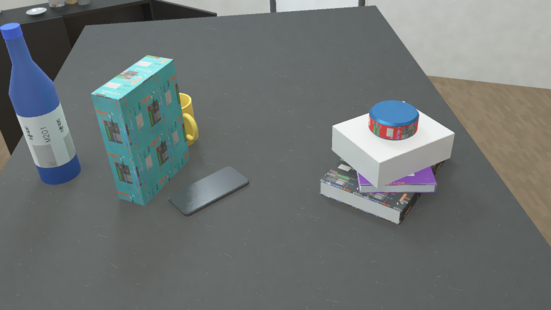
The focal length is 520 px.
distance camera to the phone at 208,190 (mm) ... 944
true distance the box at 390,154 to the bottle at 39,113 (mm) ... 608
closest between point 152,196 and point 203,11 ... point 152,196
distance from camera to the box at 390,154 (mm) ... 852
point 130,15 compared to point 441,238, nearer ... point 441,238
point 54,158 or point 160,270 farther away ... point 54,158
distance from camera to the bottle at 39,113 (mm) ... 904
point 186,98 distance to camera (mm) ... 1077
